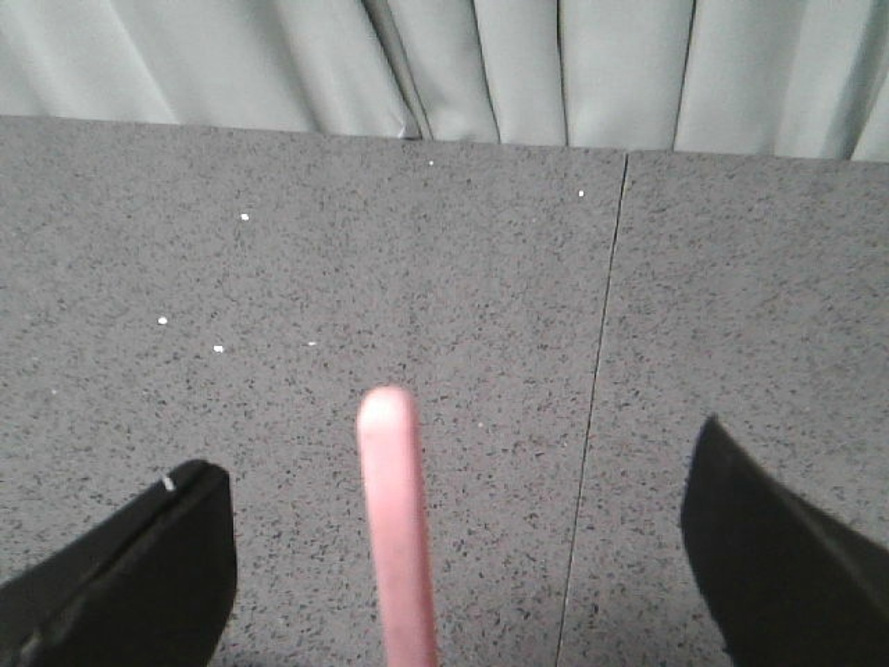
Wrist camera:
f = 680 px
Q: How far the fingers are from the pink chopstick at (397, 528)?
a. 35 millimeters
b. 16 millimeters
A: a
